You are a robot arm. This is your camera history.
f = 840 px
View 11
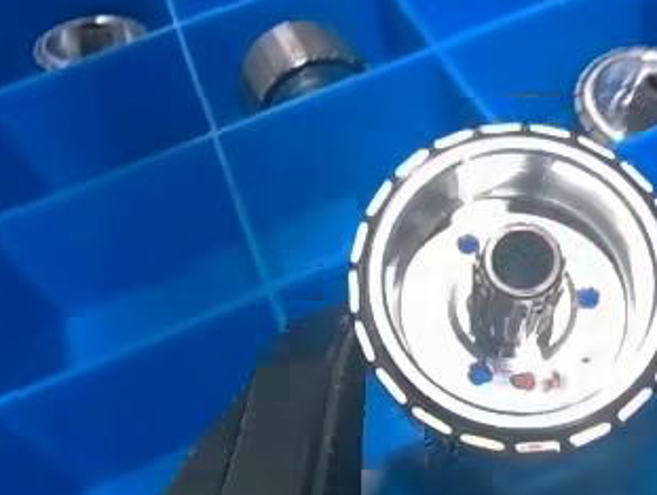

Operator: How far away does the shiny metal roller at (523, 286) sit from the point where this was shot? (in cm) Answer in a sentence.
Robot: Along the camera's viewing axis, the shiny metal roller at (523, 286) is 8.6 cm out.
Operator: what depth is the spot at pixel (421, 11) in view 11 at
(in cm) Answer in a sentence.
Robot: The camera is separated from the spot at pixel (421, 11) in view 11 by 22.6 cm.
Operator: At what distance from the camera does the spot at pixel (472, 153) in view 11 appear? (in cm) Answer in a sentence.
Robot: The depth of the spot at pixel (472, 153) in view 11 is 9.7 cm.
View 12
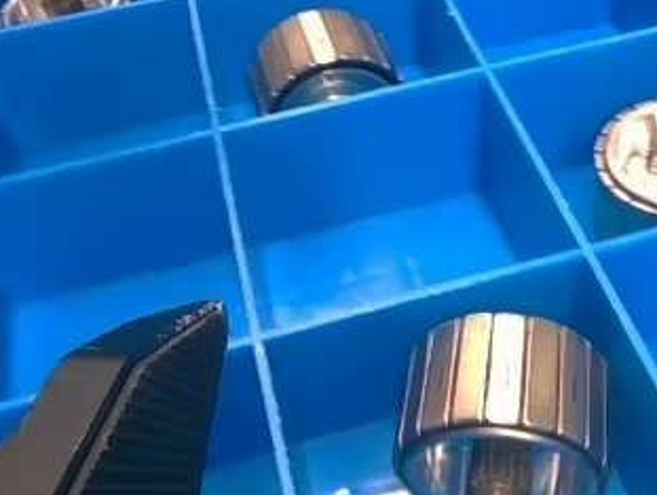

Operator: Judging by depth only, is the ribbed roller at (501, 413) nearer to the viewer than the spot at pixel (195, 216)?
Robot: yes
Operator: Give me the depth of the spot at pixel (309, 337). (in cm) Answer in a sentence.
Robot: From the viewpoint of this photo, the spot at pixel (309, 337) is 13.7 cm away.
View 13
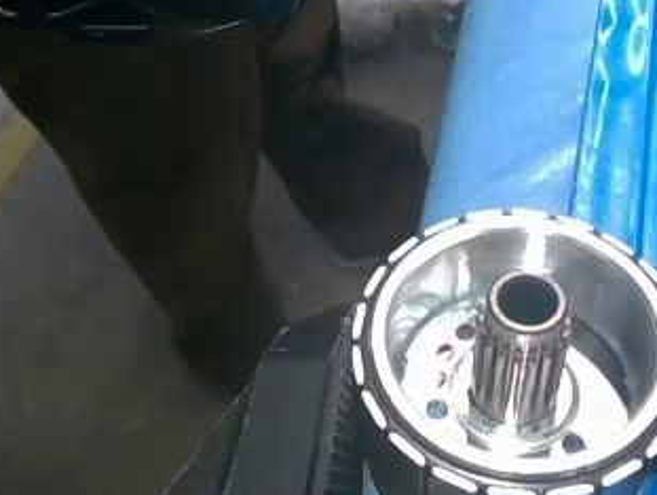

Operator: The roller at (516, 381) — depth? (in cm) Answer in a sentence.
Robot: The range from the camera to the roller at (516, 381) is 8.2 cm.
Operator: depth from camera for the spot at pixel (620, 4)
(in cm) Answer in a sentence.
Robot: The camera's distance to the spot at pixel (620, 4) comes out to 17.4 cm.
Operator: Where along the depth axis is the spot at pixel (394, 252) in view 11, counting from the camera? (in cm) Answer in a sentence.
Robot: Seen from the camera, the spot at pixel (394, 252) in view 11 lies at a depth of 9.4 cm.
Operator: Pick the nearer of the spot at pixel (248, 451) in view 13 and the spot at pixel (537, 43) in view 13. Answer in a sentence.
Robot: Of the spot at pixel (537, 43) in view 13 and the spot at pixel (248, 451) in view 13, the one nearer the lens is the spot at pixel (248, 451) in view 13.
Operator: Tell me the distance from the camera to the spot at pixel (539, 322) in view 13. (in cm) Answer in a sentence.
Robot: Along the camera's viewing axis, the spot at pixel (539, 322) in view 13 is 8.3 cm out.
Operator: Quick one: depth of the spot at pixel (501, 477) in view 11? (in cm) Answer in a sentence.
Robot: By my estimate, the spot at pixel (501, 477) in view 11 is 10.9 cm from the camera.
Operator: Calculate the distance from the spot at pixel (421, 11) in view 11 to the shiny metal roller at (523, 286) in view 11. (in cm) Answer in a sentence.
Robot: The vector from the spot at pixel (421, 11) in view 11 to the shiny metal roller at (523, 286) in view 11 has a length of 15.5 cm.
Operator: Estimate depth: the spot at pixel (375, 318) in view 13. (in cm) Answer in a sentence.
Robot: Relative to the camera, the spot at pixel (375, 318) in view 13 sits at a depth of 8.8 cm.
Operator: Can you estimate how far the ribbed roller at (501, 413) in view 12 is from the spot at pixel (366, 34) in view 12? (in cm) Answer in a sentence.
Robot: From the spot at pixel (366, 34) in view 12 to the ribbed roller at (501, 413) in view 12 it is 9.8 cm.
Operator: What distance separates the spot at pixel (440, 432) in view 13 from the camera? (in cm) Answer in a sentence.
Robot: The spot at pixel (440, 432) in view 13 sits 7.8 cm from the camera.
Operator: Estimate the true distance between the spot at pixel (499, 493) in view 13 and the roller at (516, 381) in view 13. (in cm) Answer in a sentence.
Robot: distance from the spot at pixel (499, 493) in view 13 to the roller at (516, 381) in view 13 is roughly 1.2 cm
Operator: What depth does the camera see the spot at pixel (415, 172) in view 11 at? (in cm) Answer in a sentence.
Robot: The spot at pixel (415, 172) in view 11 has a depth from the camera of 9.6 cm.
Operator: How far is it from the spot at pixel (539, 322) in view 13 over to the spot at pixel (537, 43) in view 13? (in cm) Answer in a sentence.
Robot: The segment joining the spot at pixel (539, 322) in view 13 and the spot at pixel (537, 43) in view 13 has a length of 19.9 cm.
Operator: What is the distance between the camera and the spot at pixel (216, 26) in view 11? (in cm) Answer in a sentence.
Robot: The spot at pixel (216, 26) in view 11 lies at roughly 21.4 cm from the camera.
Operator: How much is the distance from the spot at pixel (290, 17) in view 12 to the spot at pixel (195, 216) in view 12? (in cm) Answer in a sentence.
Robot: distance from the spot at pixel (290, 17) in view 12 to the spot at pixel (195, 216) in view 12 is roughly 4.9 cm
